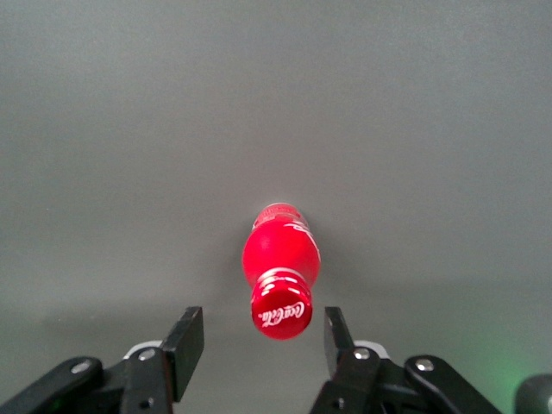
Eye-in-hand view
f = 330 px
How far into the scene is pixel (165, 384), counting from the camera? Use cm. 9.7 cm from the camera.
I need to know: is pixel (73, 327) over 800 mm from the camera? no
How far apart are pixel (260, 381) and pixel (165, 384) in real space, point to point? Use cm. It comes to 28.8 cm.
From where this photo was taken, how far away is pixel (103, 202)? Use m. The camera is 0.319 m from pixel (103, 202).
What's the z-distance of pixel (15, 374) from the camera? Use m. I'd say 0.341 m.
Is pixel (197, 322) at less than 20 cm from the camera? yes
